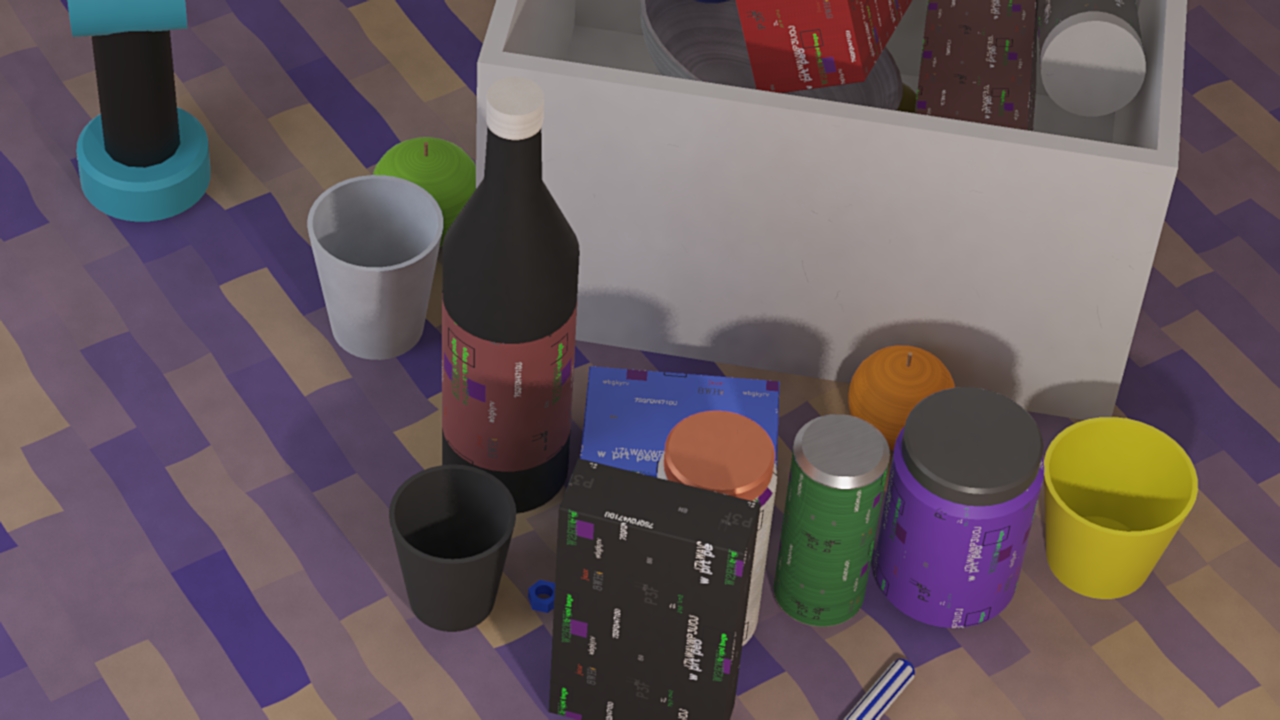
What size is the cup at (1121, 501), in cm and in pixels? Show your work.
Actual size ≈ 10.4 cm
Endpoints: (1121, 418), (1121, 596)
Size in pixels = 596 - 418 = 178 px
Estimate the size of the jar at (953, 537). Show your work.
Actual size ≈ 14.2 cm
Endpoints: (936, 625), (983, 389)
Size in pixels = sqrt((983 - 936)^2 + (625 - 389)^2) = 241 px
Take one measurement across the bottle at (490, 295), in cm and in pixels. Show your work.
Actual size ≈ 7.5 cm
Endpoints: (442, 295), (577, 295)
Size in pixels = 577 - 442 = 135 px
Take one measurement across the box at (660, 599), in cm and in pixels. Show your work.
Actual size ≈ 10.3 cm
Endpoints: (555, 586), (746, 611)
Size in pixels = sqrt((746 - 555)^2 + (611 - 586)^2) = 193 px
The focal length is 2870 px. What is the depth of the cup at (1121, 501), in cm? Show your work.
Depth = focal length * actual size / size in pixels = 2870 * 10.4 / 178 = 167.7 cm
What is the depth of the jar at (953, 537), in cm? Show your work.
Depth = focal length * actual size / size in pixels = 2870 * 14.2 / 241 = 169.1 cm
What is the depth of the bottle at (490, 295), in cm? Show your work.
Depth = focal length * actual size / size in pixels = 2870 * 7.5 / 135 = 159.4 cm
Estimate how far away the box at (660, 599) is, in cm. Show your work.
Depth = focal length * actual size / size in pixels = 2870 * 10.3 / 193 = 153.2 cm
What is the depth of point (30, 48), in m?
1.95
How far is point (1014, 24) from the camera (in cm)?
177.0
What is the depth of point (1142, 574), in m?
1.66
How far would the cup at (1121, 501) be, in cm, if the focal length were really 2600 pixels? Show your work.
Depth = focal length * actual size / size in pixels = 2600 * 10.4 / 178 = 151.9 cm
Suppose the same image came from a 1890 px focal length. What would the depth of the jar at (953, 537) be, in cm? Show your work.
Depth = focal length * actual size / size in pixels = 1890 * 14.2 / 241 = 111.4 cm
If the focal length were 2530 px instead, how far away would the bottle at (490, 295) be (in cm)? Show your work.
Depth = focal length * actual size / size in pixels = 2530 * 7.5 / 135 = 140.6 cm
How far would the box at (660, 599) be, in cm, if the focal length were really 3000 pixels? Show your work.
Depth = focal length * actual size / size in pixels = 3000 * 10.3 / 193 = 160.1 cm
